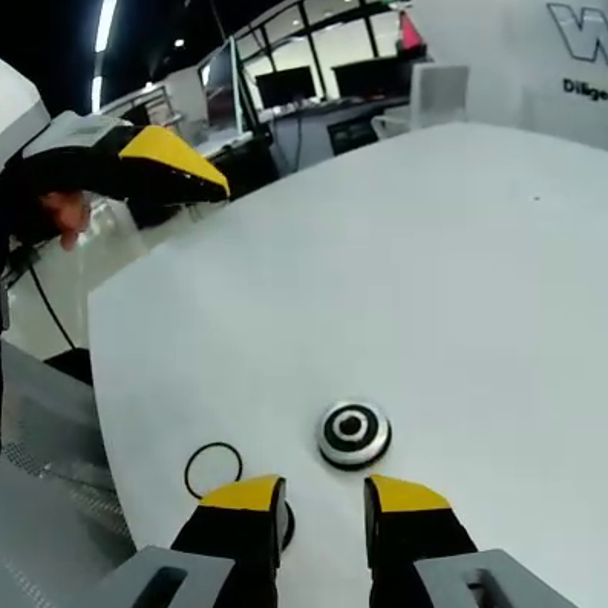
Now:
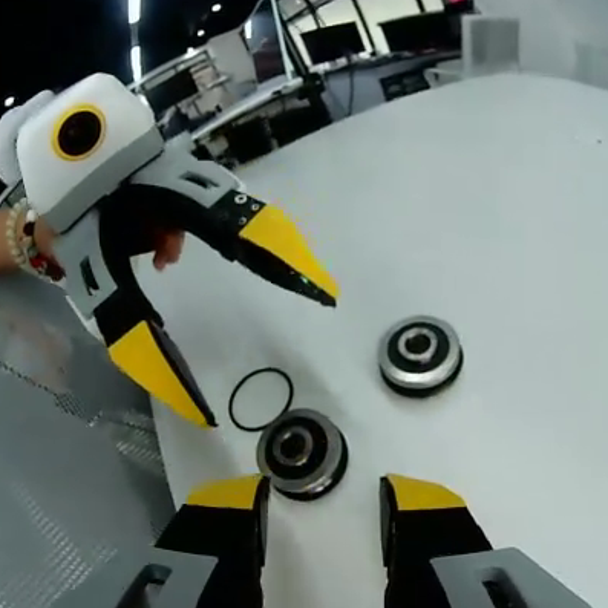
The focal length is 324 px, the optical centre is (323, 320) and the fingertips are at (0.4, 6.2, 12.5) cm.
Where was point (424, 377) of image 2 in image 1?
[358, 454]
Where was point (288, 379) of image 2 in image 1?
[237, 454]
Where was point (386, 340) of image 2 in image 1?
[323, 421]
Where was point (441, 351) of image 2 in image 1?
[372, 431]
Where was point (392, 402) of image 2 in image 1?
[331, 475]
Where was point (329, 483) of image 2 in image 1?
[282, 546]
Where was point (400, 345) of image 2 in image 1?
[335, 427]
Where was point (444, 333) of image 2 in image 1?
[374, 414]
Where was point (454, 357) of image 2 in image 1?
[383, 435]
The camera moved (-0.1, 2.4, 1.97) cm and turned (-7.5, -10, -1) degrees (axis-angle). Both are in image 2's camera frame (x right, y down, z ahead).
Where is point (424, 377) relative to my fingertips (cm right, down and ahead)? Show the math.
In image 1: (358, 454)
Lens distortion: too large to triangulate
Depth by eye ~ 14.1 cm
Right of the camera ~ 4.6 cm
Down from the camera ~ 2.6 cm
Offset = (right, down, depth) - fingertips = (4.6, 2.6, 14.1) - (0.4, 6.2, 12.5) = (4.2, -3.6, 1.6) cm
Is that point where the fingertips would close? no
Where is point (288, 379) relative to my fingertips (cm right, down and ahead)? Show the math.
In image 1: (237, 454)
Lens distortion: too large to triangulate
Depth by eye ~ 18.8 cm
Right of the camera = (x - centre x) * depth / focal length = (288 - 323) * 18.8 / 324 = -2.0 cm
Down from the camera = (y - centre y) * depth / focal length = (379 - 320) * 18.8 / 324 = 3.4 cm
Offset = (right, down, depth) - fingertips = (-2.0, 3.4, 18.8) - (0.4, 6.2, 12.5) = (-2.4, -2.8, 6.3) cm
Is that point where the fingertips would close? no
